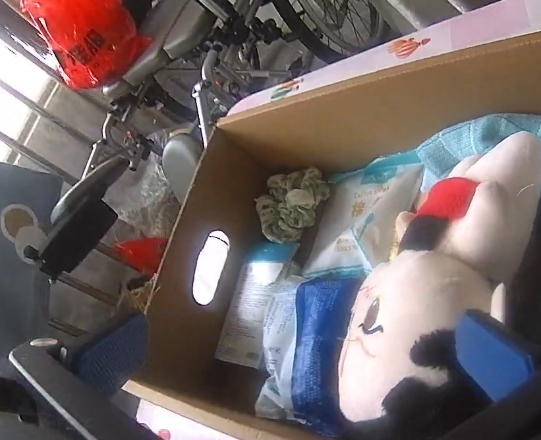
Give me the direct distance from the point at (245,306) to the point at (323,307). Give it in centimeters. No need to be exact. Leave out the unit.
12

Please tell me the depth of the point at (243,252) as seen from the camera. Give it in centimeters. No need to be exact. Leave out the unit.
56

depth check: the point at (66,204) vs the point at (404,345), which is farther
point at (66,204)

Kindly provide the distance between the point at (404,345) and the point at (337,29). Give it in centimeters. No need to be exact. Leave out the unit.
110

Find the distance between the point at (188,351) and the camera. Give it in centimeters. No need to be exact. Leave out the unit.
49

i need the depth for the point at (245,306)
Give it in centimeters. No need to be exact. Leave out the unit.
53

